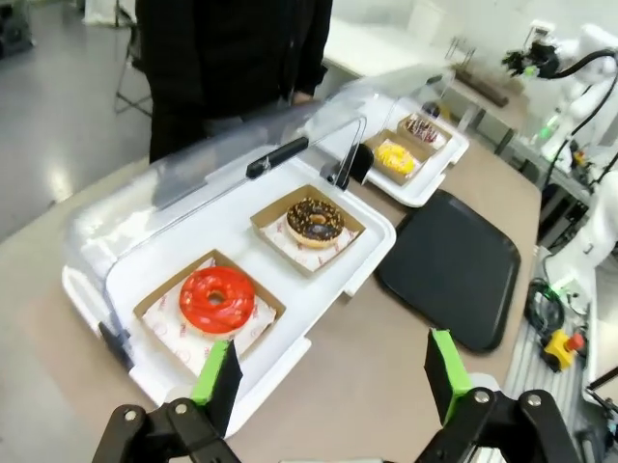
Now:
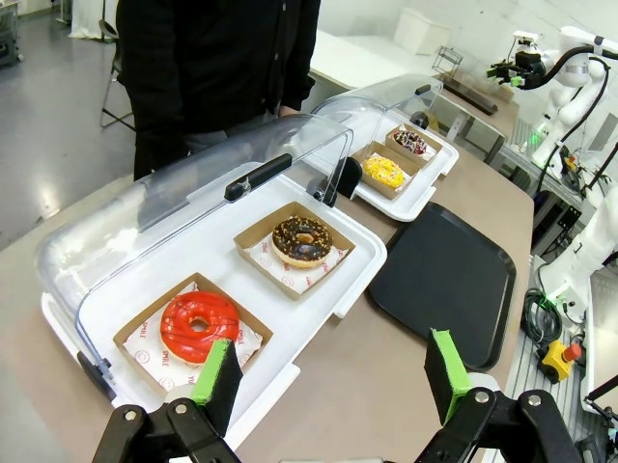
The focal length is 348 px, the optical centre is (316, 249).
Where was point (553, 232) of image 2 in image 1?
[561, 226]
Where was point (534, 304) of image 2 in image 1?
[538, 293]
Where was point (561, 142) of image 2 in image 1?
[570, 136]
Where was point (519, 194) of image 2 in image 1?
[527, 186]
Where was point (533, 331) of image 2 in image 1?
[536, 320]
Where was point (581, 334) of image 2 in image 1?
[584, 325]
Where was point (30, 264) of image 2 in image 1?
[50, 241]
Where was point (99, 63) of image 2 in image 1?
[114, 48]
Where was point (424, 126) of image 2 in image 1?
[435, 116]
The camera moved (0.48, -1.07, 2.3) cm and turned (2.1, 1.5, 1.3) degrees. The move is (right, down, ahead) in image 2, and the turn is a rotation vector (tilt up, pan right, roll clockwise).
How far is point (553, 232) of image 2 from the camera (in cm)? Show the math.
Same point in image 1: (561, 226)
Lens distortion: too large to triangulate
Estimated depth ≈ 149.3 cm
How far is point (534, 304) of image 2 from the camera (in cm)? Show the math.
Same point in image 1: (538, 293)
Lens distortion: too large to triangulate
Estimated depth ≈ 75.8 cm
